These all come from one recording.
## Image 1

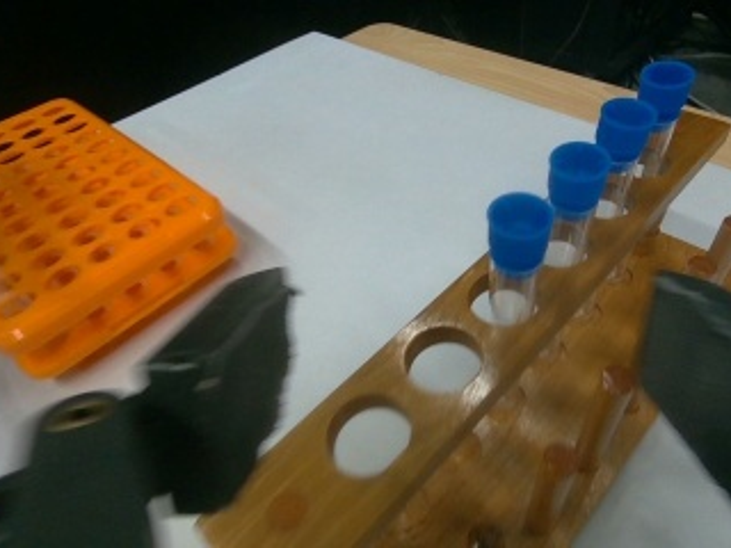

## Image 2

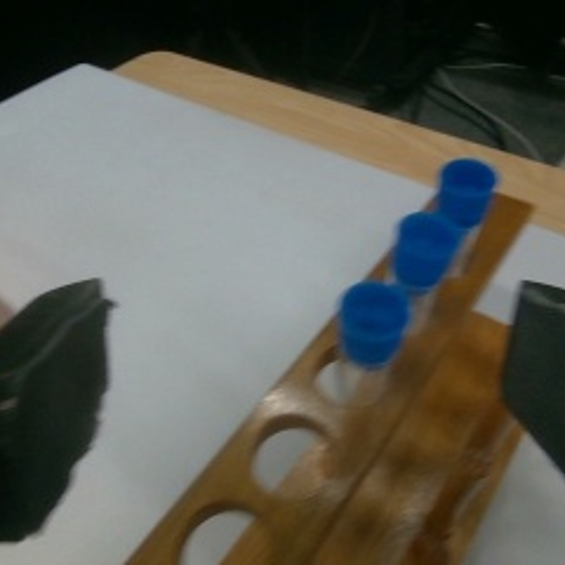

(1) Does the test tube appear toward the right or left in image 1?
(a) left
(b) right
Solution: (b)
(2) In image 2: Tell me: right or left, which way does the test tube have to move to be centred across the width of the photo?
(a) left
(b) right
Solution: (a)
